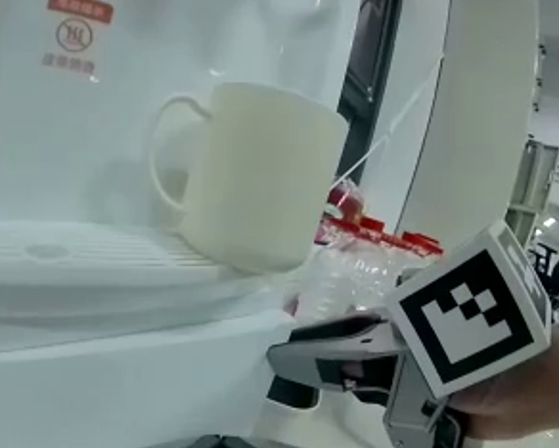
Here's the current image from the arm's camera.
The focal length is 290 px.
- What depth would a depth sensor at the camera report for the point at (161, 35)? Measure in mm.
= 157
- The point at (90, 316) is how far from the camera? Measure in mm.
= 125
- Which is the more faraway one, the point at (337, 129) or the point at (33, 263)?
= point at (337, 129)
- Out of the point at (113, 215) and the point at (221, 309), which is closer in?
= point at (113, 215)
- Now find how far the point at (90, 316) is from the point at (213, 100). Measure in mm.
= 133
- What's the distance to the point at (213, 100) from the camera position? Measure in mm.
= 154
